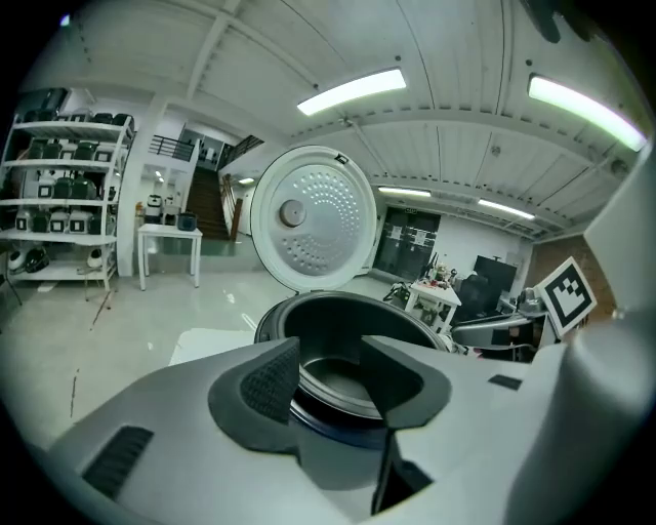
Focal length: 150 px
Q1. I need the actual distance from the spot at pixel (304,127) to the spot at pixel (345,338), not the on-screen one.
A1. Around 10.7 ft.

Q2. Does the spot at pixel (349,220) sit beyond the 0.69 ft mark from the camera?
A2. Yes.

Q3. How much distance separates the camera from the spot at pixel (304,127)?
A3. Around 7.3 ft.

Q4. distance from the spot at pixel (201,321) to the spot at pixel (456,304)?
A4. Around 8.7 ft.

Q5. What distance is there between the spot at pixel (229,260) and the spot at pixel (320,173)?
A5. Around 10.2 ft.

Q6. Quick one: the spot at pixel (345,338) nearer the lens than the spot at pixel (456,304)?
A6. Yes.

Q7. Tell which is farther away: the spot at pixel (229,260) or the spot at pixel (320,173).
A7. The spot at pixel (229,260).

